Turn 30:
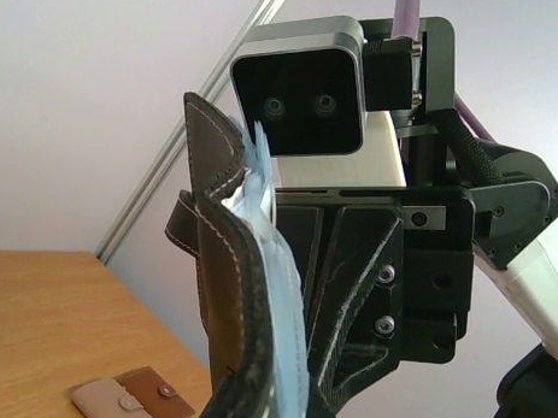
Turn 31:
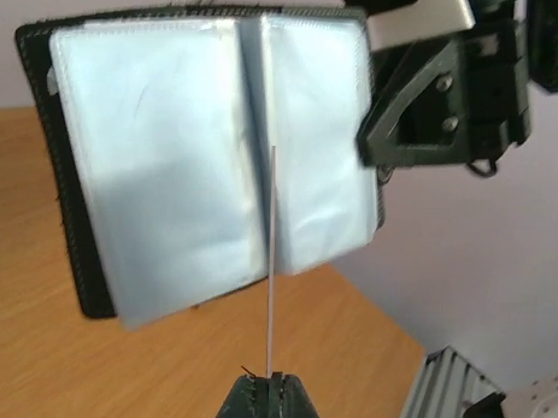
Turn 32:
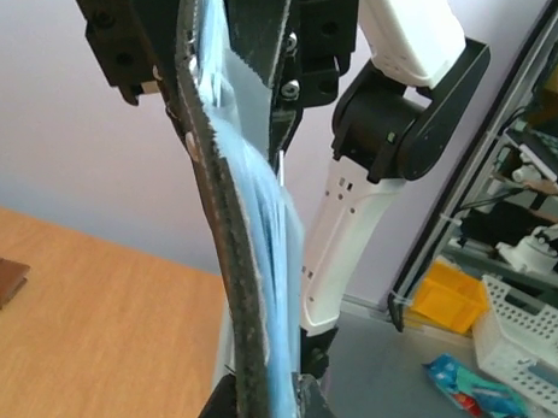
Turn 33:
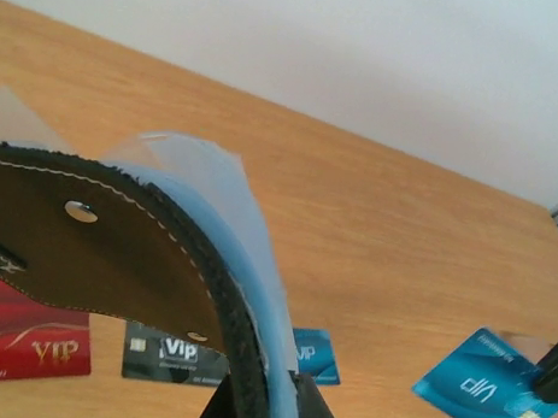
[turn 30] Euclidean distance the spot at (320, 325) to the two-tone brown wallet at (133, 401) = 57.0 cm
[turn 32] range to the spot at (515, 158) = 78.0 cm
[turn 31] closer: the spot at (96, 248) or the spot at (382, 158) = the spot at (96, 248)
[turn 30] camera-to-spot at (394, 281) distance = 16.9 cm
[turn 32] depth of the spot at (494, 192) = 81.2 cm
